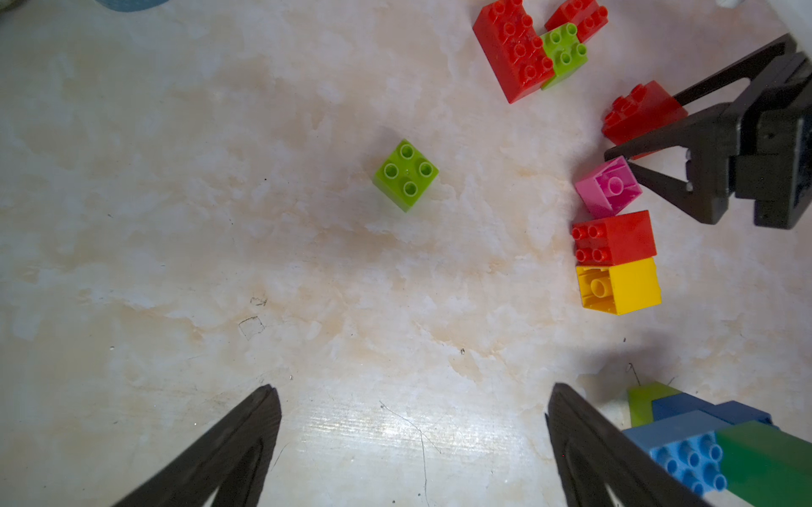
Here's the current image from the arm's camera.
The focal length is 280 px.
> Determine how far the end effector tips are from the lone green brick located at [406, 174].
It's 0.129 m.
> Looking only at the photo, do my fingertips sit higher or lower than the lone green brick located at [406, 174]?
In the photo, the fingertips appear lower than the lone green brick located at [406, 174].
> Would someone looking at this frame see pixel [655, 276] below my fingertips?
No.
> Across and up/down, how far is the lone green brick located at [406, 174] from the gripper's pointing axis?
Shift 0.002 m to the left and 0.042 m up.
